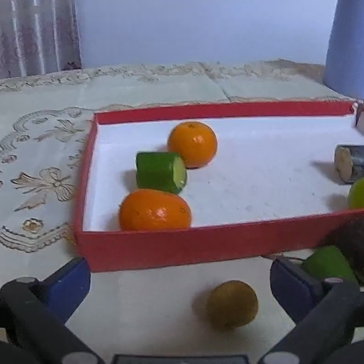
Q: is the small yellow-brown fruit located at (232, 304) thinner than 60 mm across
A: Yes
